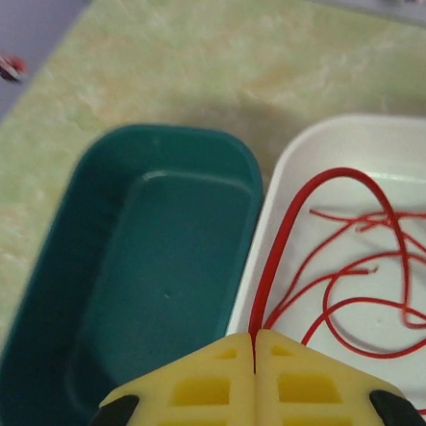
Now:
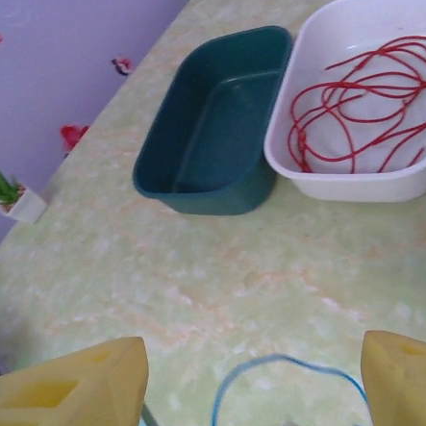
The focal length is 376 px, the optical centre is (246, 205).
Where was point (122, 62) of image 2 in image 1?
[10, 64]
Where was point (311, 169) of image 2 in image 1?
hidden
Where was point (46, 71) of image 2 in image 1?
out of view
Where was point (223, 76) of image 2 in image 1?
[151, 166]
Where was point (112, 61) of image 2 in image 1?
out of view
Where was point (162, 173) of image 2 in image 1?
[51, 348]
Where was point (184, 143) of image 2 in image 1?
[87, 283]
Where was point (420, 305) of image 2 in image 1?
out of view
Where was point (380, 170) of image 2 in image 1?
out of view
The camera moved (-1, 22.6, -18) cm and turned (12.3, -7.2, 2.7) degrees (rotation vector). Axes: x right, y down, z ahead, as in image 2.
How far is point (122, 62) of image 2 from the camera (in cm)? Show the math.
Match in image 1: (10, 64)
Lens distortion: small
Without the rotation = (10, 64) rotated by (-12.3, 7.2, -2.7) degrees = (77, 165)
Parallax in y = 165 - 62 = 103 px
Pixels from centre = 165 - 205 = -40 px
Depth = (focal length * move down - pixels from centre * move ahead) / parallax = (376 * 22.6 - (-40) * (-18)) / 103 = (8497.6 - 720) / 103 = 7777.6 / 103 = 75.5 cm
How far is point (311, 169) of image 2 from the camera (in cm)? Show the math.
Match in image 1: hidden, so can't triangulate
Estimated depth ~ 39.8 cm
